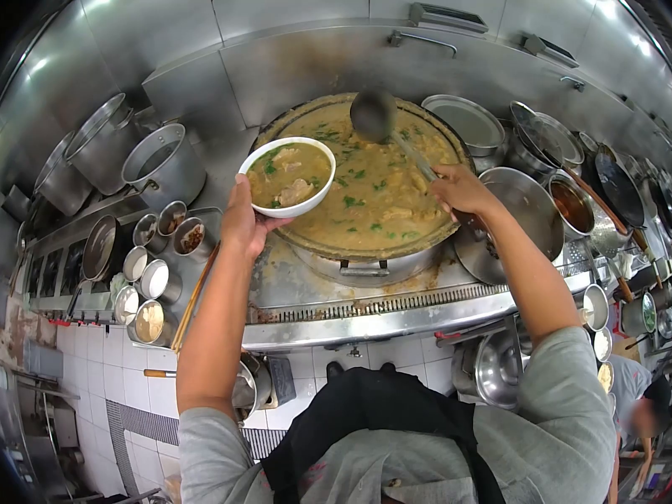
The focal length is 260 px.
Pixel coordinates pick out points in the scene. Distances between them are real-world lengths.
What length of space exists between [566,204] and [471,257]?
436mm

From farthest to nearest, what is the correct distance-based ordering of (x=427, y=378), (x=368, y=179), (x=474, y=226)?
(x=427, y=378) > (x=368, y=179) > (x=474, y=226)

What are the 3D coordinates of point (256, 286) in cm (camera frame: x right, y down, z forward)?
(-23.4, 10.0, 72.8)

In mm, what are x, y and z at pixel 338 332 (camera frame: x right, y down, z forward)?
(5, 193, 602)

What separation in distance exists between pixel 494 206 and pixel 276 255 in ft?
1.98

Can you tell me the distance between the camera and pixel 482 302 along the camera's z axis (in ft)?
1.94

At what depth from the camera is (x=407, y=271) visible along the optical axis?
2.290 feet

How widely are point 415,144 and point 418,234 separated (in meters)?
0.27

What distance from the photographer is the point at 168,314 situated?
0.59 m

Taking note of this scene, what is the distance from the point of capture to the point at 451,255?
2.382 ft

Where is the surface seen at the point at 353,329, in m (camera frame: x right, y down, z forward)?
(0.041, 0.187, 0.603)

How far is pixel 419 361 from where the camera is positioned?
121.6 centimetres

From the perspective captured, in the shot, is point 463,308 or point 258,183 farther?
point 463,308

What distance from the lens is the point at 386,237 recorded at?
50.1 centimetres

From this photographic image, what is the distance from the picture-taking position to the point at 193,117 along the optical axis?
2.865 feet

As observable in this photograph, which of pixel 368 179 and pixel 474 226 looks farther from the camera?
pixel 368 179

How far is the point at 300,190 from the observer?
40.0cm

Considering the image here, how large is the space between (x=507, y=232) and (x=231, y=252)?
403 mm

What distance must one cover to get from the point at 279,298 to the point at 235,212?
38.1 centimetres

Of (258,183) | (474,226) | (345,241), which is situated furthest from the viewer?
(345,241)

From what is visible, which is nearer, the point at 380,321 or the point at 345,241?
the point at 345,241

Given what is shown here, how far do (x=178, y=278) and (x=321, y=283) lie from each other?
425mm

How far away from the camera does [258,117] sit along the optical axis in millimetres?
929
